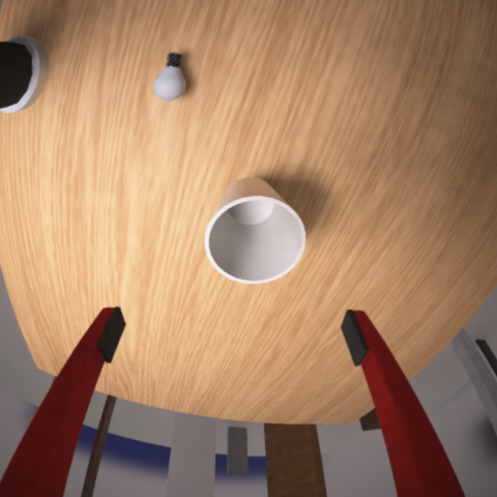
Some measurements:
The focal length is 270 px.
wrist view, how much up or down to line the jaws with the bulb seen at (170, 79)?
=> up 9.4 centimetres
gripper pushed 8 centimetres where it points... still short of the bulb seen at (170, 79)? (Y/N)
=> Y
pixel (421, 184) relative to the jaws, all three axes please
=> right 22.8 centimetres, up 0.1 centimetres, forward 20.5 centimetres
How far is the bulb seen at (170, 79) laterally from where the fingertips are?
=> left 5.5 centimetres
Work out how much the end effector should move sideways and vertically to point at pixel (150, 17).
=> left 8.0 centimetres, up 16.5 centimetres
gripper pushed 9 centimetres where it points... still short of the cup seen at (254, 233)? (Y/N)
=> Y
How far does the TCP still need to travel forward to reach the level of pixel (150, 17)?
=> 19.7 centimetres
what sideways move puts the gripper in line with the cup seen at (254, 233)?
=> right 2.0 centimetres
